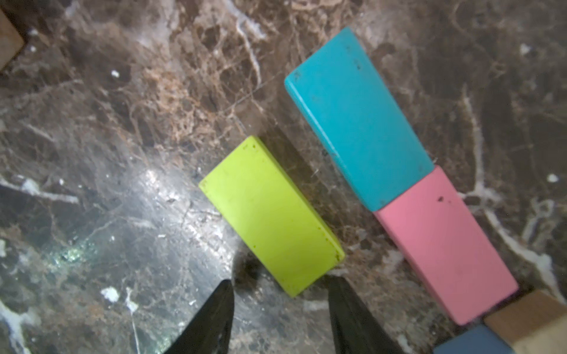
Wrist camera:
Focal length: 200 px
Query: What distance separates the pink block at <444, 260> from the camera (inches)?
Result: 3.2 in.
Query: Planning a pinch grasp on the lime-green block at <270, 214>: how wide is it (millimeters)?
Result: 31 mm.
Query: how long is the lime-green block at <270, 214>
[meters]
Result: 0.061 m.
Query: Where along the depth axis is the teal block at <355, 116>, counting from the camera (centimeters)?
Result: 7.5 cm.
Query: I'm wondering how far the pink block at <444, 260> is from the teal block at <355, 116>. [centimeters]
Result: 6.7 cm.
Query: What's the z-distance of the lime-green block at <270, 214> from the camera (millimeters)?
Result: 83 mm.
